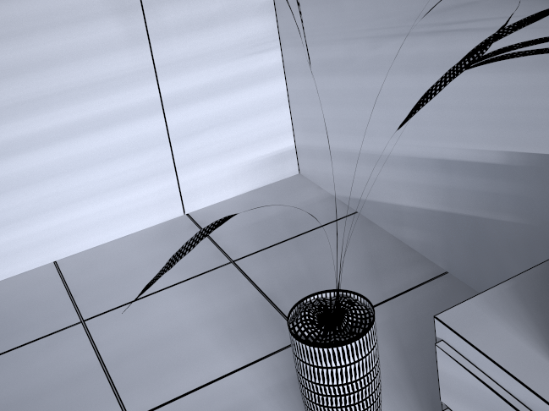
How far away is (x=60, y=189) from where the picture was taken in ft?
10.4

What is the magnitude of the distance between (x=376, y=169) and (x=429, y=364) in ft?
2.88

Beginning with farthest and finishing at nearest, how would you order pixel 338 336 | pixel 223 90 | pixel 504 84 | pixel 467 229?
1. pixel 223 90
2. pixel 467 229
3. pixel 504 84
4. pixel 338 336

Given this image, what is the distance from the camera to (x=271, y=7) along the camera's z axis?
330 cm

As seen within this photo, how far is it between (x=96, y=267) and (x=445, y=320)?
1.79 metres

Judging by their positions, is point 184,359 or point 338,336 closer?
point 338,336

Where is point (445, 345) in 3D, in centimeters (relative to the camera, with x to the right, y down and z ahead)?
(40, 32, 179)

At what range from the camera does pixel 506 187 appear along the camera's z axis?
228 centimetres

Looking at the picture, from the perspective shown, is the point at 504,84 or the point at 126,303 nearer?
the point at 504,84

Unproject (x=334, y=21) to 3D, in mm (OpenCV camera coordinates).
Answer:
(236, -720, 2866)

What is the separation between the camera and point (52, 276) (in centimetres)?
317

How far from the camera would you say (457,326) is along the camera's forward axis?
177 centimetres

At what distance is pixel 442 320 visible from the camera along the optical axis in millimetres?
1797

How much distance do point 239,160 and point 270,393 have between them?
1394mm

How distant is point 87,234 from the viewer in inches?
130

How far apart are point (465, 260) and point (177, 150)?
1.38 meters

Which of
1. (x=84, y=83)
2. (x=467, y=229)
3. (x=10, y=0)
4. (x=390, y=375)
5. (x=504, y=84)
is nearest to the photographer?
(x=504, y=84)

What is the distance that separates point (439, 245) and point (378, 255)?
0.89ft

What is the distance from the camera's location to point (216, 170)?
11.4 feet

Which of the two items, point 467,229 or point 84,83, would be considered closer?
point 467,229

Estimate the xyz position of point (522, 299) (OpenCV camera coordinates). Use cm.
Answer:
(59, 22, 182)

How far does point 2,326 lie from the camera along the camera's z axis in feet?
9.53

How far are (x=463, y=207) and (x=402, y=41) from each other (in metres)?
0.60
